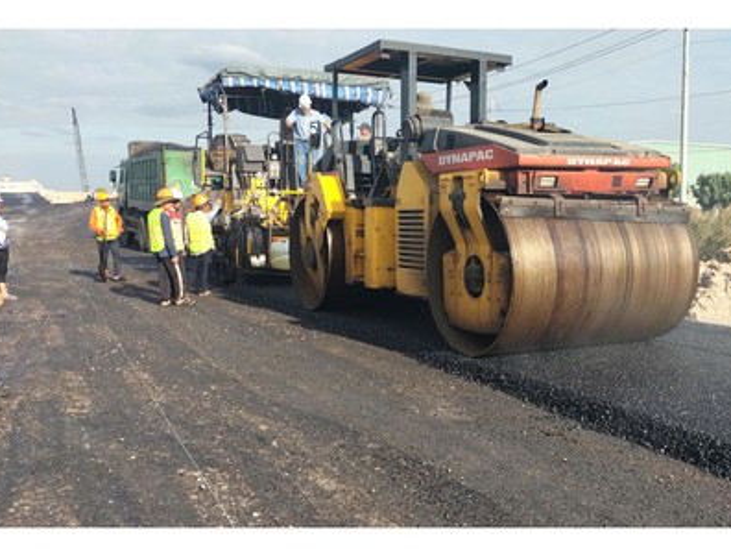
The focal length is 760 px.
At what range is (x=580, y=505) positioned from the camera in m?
3.24

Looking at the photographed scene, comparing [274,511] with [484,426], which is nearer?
[274,511]

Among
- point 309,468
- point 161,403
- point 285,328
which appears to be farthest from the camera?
point 285,328

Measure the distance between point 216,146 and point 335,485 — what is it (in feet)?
39.2

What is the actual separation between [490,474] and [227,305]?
616cm

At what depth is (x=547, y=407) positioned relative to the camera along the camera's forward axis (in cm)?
464

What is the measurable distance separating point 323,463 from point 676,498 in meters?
1.68

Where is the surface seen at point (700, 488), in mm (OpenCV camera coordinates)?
(1525, 977, 3356)

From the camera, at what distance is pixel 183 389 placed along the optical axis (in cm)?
539

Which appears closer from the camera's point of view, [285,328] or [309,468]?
[309,468]

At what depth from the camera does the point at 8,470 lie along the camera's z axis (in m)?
3.89

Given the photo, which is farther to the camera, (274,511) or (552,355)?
(552,355)

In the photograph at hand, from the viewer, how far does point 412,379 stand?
5455mm

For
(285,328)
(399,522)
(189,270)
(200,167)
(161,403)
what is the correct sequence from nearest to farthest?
(399,522)
(161,403)
(285,328)
(189,270)
(200,167)

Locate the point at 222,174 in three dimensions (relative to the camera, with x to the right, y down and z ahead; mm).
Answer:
(-2485, -1742, 13557)

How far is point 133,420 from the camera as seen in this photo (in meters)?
4.67

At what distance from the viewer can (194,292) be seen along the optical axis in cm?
1047

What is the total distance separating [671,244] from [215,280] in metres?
8.11

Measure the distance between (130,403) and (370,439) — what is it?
1763 millimetres

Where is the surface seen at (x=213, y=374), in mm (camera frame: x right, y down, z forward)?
(-1135, 748, 5813)

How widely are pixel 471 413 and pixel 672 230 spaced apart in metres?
2.22

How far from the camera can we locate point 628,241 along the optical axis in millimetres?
5256

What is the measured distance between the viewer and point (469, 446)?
402 centimetres
